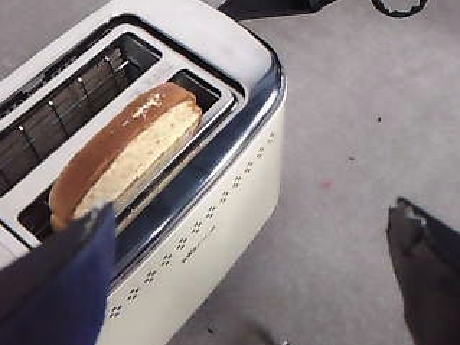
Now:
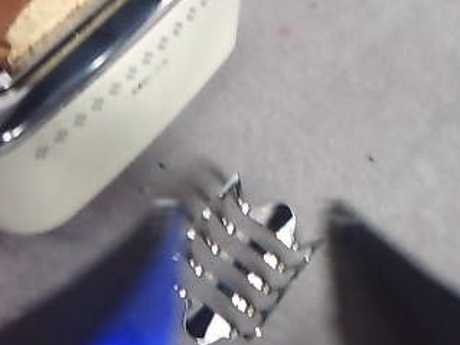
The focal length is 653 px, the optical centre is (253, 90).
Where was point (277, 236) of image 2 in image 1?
out of view
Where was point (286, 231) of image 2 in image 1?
out of view
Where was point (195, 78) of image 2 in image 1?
[241, 239]
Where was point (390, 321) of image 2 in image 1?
on the gripper
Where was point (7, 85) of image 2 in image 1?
hidden
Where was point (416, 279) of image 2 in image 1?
on the gripper
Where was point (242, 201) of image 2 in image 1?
out of view
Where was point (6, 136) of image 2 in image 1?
hidden
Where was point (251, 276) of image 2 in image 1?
out of view
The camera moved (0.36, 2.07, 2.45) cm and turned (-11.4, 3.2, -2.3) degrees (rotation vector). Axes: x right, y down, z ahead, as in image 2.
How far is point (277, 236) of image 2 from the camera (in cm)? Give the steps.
Same point in image 1: out of view, so can't triangulate
Depth by eye ≈ 49.6 cm
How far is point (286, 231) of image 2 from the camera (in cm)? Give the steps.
Same point in image 1: out of view, so can't triangulate
Depth by eye ≈ 49.8 cm
